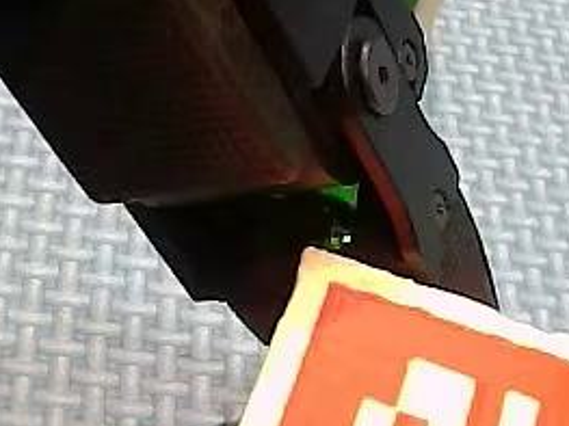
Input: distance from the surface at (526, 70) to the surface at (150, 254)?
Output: Approximately 9.0cm.
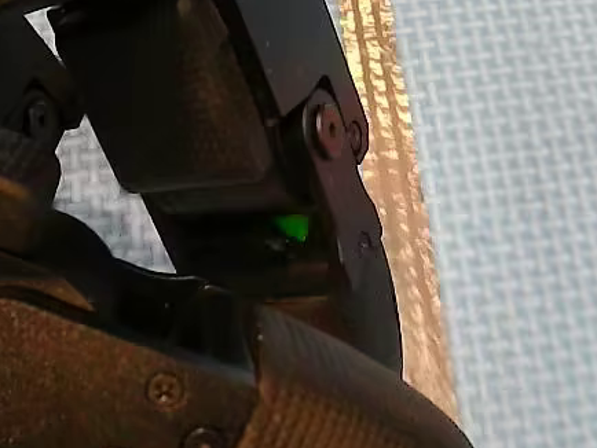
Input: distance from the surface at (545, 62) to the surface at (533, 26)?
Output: Approximately 1.0cm.
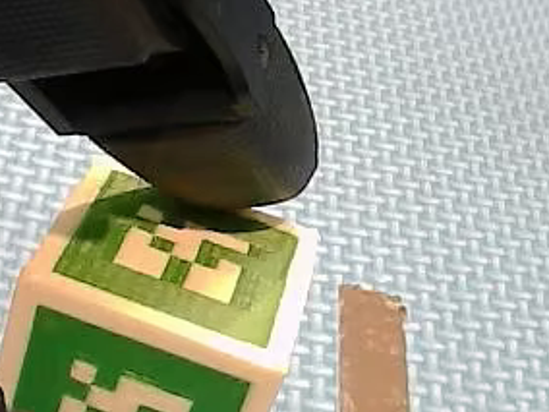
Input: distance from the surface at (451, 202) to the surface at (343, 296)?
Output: Approximately 4.5cm.
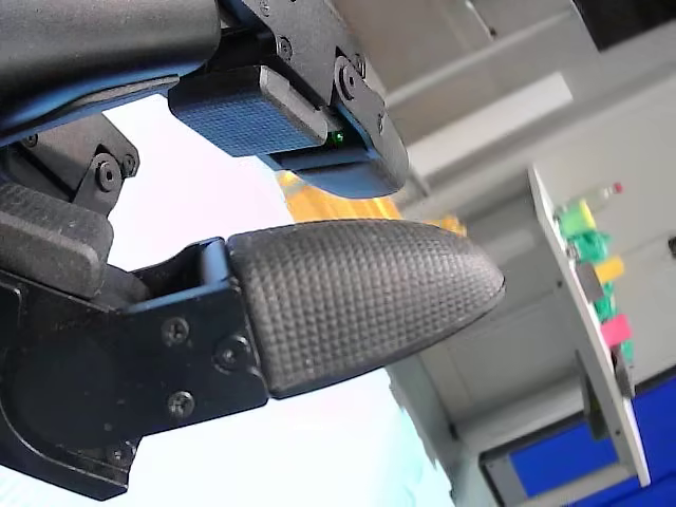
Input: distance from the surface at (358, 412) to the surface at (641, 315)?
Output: Approximately 209.5cm.
